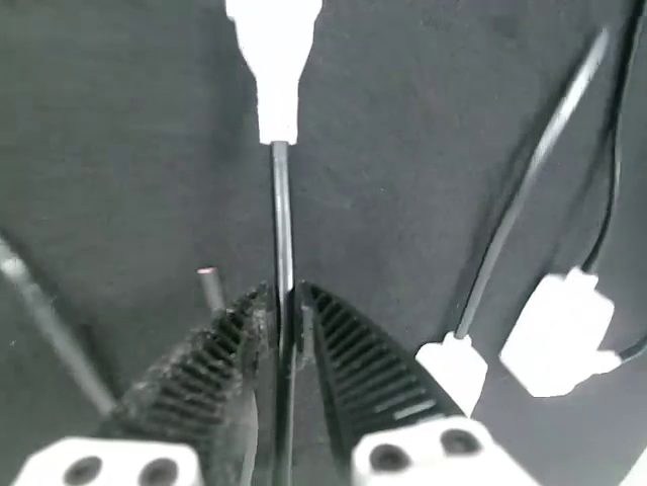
Which one is closer up, pixel (215, 426) or the small white plug seen at (455, 370)? -> Between pixel (215, 426) and the small white plug seen at (455, 370), the one more in the foreground is pixel (215, 426).
From the viewpoint of this shot, is pixel (32, 321) under 100 mm away? -> no
I want to know how far pixel (24, 131) is from the camera. Answer in millimetres. -> The camera sees pixel (24, 131) at a depth of 128 mm.
I'm checking: pixel (391, 407) further than 150 mm from the camera? -> no
Estimate the camera's range to pixel (188, 208). Answer in millimetres. -> Looking through the camera, pixel (188, 208) is about 151 mm away.
How far away does pixel (507, 426) sit from the point where this was shot in millimetres? -> The estimated depth of pixel (507, 426) from the camera is 263 mm.
